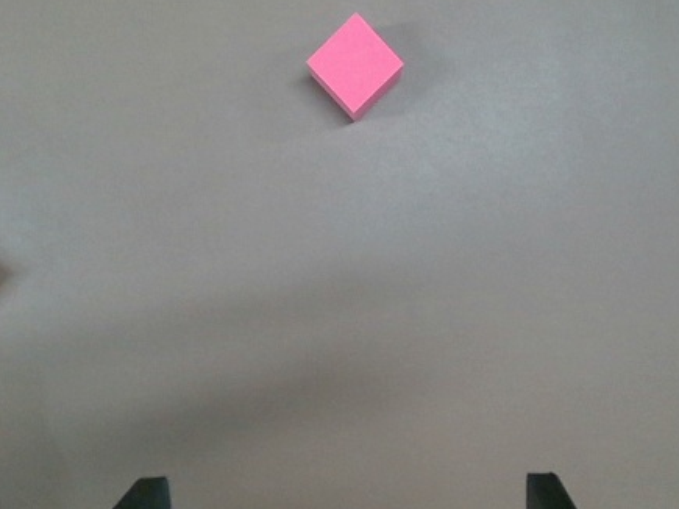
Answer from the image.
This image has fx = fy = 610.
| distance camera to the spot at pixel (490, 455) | 595 mm |
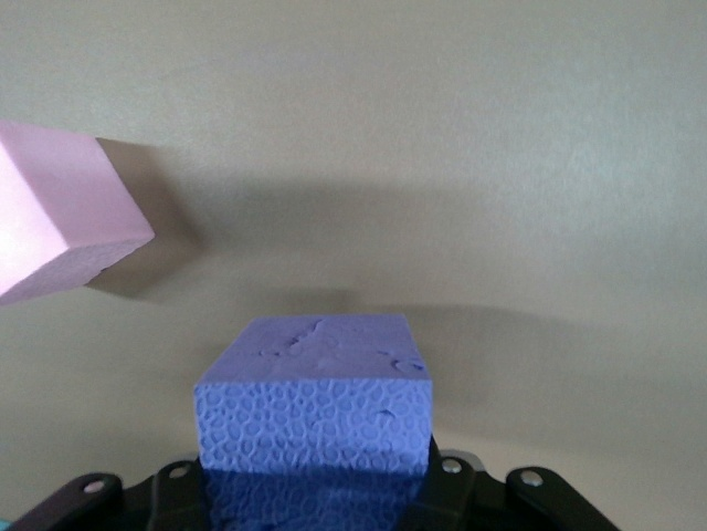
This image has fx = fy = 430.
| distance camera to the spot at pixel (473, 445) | 223 mm |
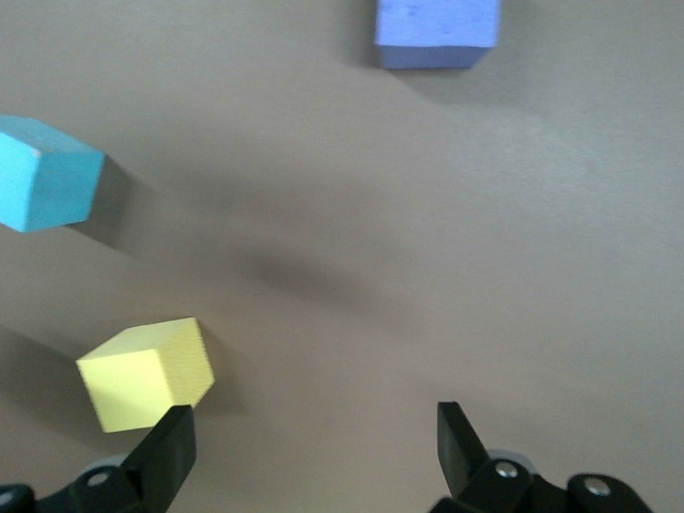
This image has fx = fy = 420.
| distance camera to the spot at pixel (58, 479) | 395 mm |
